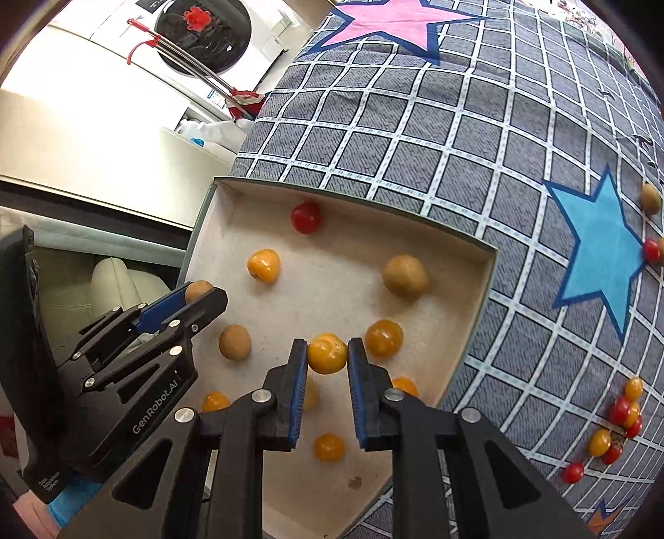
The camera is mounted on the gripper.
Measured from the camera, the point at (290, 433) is 0.065 m away.
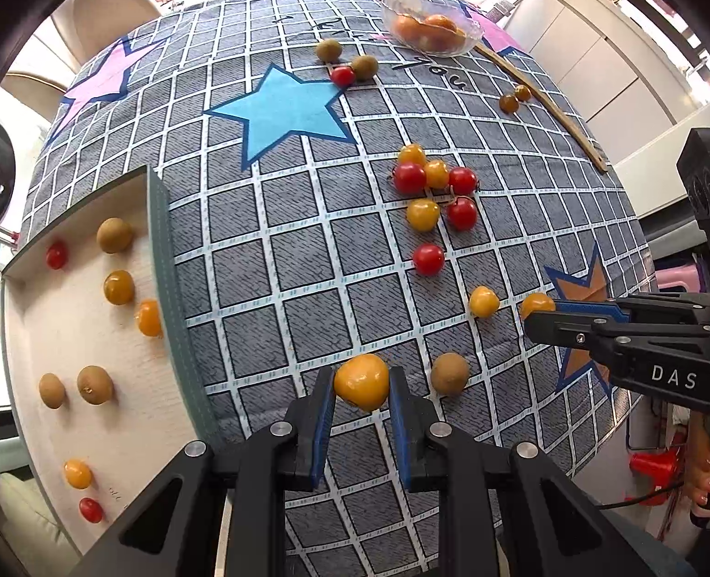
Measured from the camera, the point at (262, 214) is 0.175 m away.
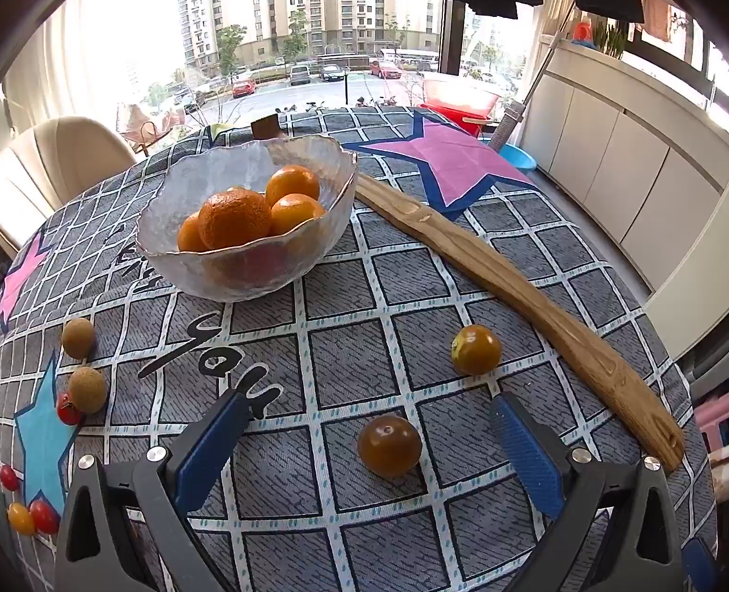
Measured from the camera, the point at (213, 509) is 0.081 m away.
